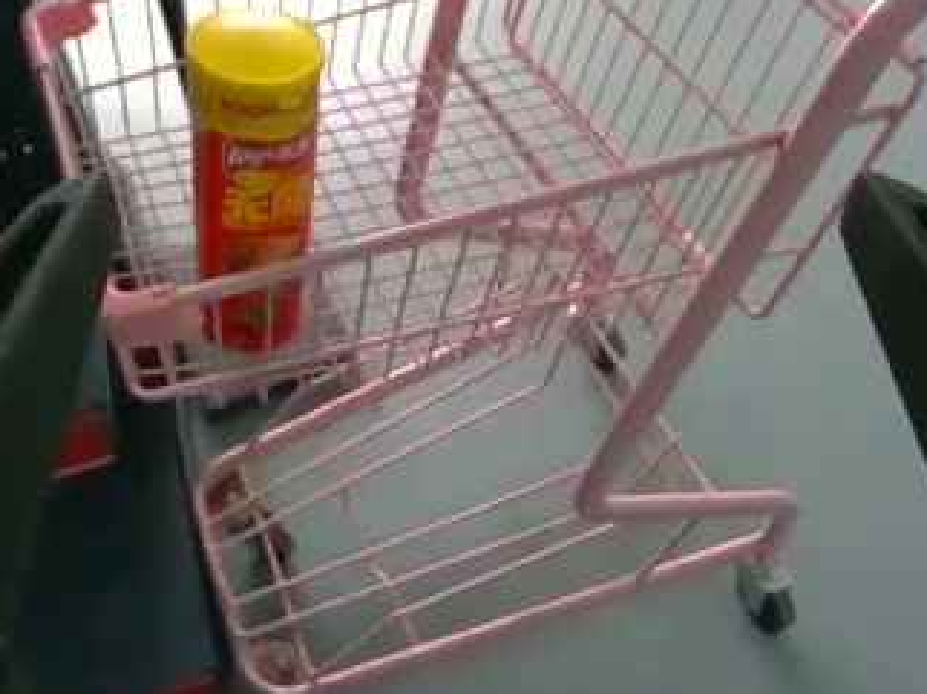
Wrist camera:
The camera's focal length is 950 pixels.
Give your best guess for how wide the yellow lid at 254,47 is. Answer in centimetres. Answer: About 6.8 cm across.
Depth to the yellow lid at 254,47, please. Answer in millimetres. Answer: The yellow lid at 254,47 sits about 470 mm away.
